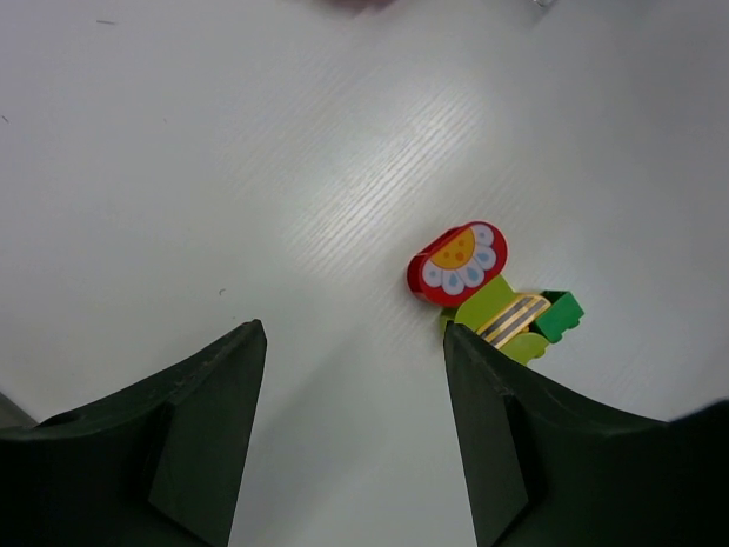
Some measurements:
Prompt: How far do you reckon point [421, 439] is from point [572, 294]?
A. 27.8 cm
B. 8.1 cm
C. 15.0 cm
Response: C

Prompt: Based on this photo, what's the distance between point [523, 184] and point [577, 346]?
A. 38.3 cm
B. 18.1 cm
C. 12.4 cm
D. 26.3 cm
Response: C

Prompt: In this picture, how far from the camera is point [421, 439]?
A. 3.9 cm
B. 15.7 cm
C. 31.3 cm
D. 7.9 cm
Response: C

